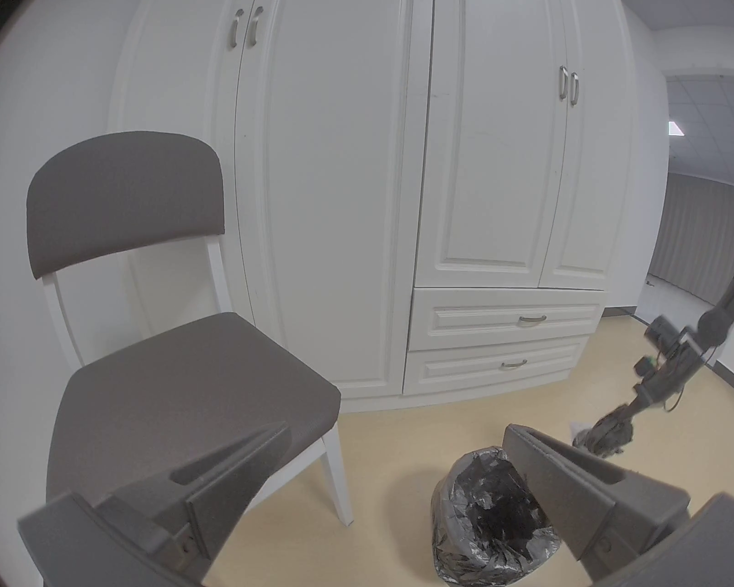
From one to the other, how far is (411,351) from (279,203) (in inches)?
19.69

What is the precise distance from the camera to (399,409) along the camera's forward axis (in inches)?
29.55

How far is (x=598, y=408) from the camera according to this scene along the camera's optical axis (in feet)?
2.05

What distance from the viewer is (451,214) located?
20.33 inches

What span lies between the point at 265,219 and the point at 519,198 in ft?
1.98

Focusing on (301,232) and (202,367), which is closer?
(202,367)

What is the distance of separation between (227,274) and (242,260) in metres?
0.06

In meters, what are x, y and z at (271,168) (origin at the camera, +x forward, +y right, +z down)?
(0.453, -0.200, -0.258)

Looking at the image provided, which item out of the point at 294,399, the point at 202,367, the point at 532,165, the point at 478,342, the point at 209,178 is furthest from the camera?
the point at 478,342

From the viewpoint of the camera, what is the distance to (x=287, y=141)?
1.427 ft

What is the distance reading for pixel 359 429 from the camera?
67.7 cm

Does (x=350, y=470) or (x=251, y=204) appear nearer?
(x=251, y=204)

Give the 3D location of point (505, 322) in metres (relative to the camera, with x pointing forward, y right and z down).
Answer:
(0.628, 0.410, 0.083)

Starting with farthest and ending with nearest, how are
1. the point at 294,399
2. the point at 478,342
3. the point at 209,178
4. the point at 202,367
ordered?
the point at 478,342, the point at 209,178, the point at 202,367, the point at 294,399

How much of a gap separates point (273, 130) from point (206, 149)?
0.14 m

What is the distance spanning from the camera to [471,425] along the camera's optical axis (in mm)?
665

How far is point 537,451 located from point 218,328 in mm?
477

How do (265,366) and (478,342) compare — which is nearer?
(265,366)

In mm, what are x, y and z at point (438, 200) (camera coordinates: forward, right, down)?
(502, 156, -211)

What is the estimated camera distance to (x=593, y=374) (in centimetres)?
81.4

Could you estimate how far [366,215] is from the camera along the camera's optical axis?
1.658 ft

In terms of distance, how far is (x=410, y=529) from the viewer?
1.268ft

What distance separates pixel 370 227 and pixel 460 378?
554 millimetres
